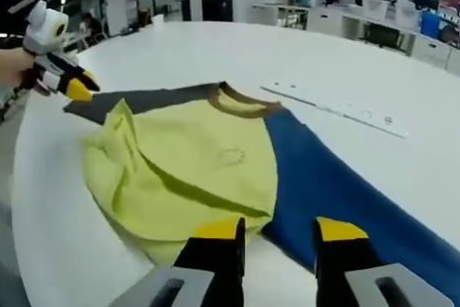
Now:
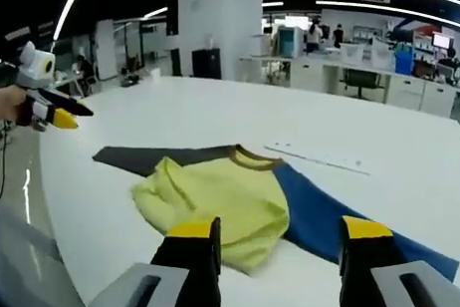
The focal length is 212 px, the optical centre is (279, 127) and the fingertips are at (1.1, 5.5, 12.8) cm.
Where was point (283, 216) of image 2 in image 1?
[268, 188]
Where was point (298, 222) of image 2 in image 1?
[288, 196]
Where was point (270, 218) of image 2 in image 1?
[247, 190]
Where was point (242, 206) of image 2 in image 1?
[210, 169]
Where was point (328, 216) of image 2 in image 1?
[332, 190]
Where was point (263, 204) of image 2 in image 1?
[240, 168]
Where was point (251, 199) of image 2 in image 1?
[224, 159]
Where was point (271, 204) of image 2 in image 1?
[252, 169]
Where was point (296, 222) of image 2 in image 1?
[285, 196]
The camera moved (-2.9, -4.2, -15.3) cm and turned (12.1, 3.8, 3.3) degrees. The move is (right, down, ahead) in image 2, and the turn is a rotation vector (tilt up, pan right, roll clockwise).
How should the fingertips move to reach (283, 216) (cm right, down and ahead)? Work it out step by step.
Same point in image 1: (268, 188)
Lens distortion: too large to triangulate
Estimated depth ≈ 31.0 cm
Right of the camera ≈ 0.5 cm
Down from the camera ≈ 14.0 cm
Offset = (right, down, depth) - fingertips = (0.5, 14.0, 31.0) - (1.1, 5.5, 12.8) = (-0.6, 8.5, 18.2) cm
Between the fingers? no
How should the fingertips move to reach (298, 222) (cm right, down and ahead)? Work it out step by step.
Same point in image 1: (288, 196)
Lens distortion: too large to triangulate
Estimated depth ≈ 33.2 cm
Right of the camera ≈ 3.1 cm
Down from the camera ≈ 16.2 cm
Offset = (right, down, depth) - fingertips = (3.1, 16.2, 33.2) - (1.1, 5.5, 12.8) = (2.0, 10.7, 20.4) cm
Between the fingers? no
